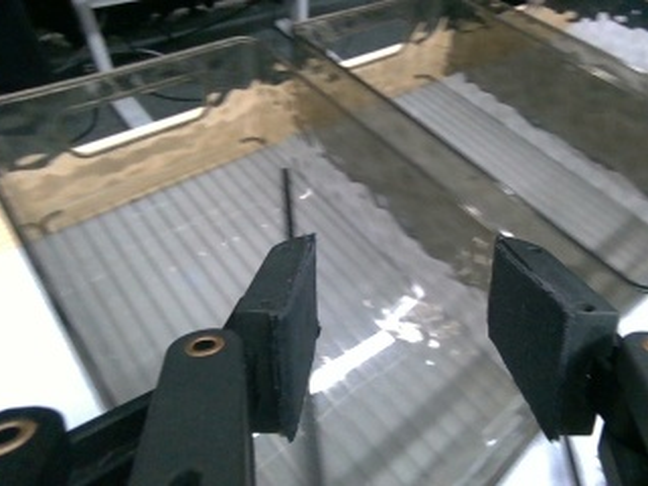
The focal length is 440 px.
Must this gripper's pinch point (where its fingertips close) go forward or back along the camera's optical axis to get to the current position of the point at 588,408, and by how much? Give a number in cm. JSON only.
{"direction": "back", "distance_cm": 4.2}

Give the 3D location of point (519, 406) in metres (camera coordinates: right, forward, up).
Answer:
(0.097, 0.209, -0.081)

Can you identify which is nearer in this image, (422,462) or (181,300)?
(422,462)

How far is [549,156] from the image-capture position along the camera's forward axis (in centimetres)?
33.2

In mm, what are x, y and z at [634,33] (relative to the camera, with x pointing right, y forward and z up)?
(300, 394, 203)

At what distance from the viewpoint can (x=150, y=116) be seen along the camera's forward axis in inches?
10.82

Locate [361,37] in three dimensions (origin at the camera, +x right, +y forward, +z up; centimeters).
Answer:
(3.0, 33.8, 15.9)

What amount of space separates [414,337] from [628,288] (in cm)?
10.4

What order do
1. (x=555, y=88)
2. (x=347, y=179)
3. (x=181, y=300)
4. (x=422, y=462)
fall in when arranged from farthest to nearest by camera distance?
(x=555, y=88)
(x=347, y=179)
(x=181, y=300)
(x=422, y=462)

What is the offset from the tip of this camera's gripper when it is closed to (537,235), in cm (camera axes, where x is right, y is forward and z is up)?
(7.6, 7.8, 1.1)

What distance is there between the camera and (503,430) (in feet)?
0.66

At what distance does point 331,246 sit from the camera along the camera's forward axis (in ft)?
0.88

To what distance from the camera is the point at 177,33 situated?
5.659 ft

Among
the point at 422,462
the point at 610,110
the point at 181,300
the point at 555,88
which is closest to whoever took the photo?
the point at 422,462

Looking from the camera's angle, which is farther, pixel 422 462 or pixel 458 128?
pixel 458 128

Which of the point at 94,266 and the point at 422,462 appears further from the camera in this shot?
the point at 94,266

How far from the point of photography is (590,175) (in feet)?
1.04

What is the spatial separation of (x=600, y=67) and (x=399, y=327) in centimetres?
23.3

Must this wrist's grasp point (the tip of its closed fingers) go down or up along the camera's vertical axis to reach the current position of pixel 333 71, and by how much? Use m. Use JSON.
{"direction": "up", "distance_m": 0.111}

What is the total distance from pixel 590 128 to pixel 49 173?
1.173 feet

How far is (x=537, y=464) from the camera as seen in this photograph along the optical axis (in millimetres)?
193

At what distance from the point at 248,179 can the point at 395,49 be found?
0.18m

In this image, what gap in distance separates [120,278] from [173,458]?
0.22m

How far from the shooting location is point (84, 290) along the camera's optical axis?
244 millimetres

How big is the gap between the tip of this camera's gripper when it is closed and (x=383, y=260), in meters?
0.15

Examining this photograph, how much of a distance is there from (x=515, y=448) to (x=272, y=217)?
0.604ft

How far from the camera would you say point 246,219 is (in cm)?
27.8
